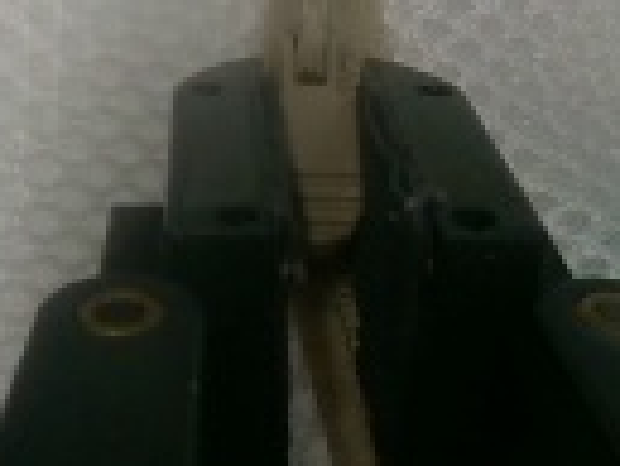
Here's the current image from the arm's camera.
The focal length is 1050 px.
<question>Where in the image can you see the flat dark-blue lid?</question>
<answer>Not in frame.</answer>
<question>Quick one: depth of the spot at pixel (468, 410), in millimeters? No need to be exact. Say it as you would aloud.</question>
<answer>Seventy-seven millimetres.</answer>
